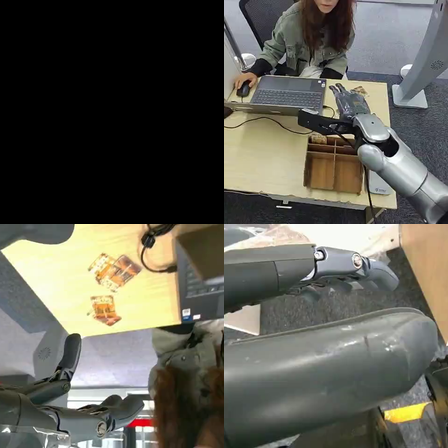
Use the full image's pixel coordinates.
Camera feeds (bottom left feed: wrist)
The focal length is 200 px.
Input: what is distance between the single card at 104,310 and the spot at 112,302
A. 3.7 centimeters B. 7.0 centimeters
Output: A
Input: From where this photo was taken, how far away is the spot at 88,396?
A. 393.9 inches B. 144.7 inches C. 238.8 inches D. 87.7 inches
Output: B
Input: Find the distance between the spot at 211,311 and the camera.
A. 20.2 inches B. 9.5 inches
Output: A
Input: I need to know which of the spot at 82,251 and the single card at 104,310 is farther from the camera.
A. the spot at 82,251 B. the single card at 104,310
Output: B
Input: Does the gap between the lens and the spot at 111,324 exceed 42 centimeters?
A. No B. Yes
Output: B
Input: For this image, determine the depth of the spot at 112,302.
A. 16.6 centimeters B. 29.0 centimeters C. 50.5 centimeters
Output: C
